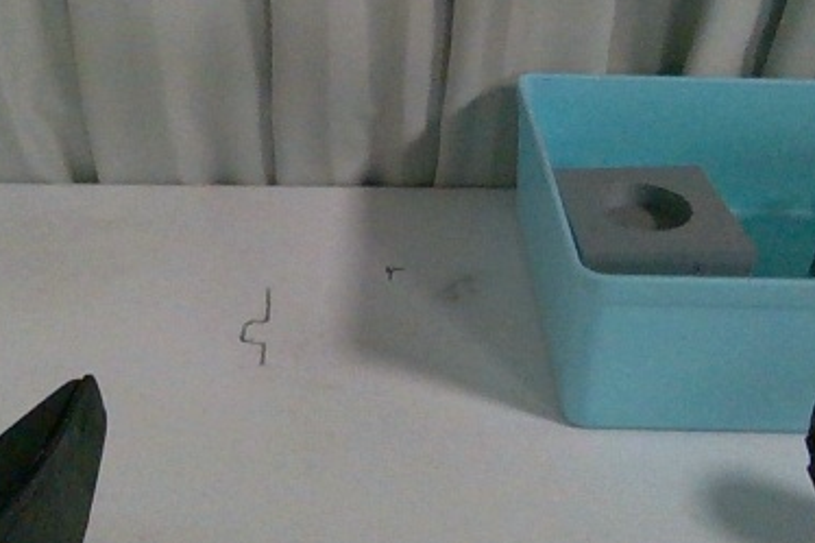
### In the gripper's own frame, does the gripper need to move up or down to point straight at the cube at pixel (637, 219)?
Down.

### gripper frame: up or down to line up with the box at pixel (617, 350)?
Down.

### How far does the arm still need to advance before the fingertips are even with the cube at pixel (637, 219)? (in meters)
0.341 m.

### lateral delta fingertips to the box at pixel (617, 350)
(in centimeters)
11.5 cm right.

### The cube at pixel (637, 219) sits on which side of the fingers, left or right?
Right.

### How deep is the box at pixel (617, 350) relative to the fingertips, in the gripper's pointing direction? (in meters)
0.248 m.

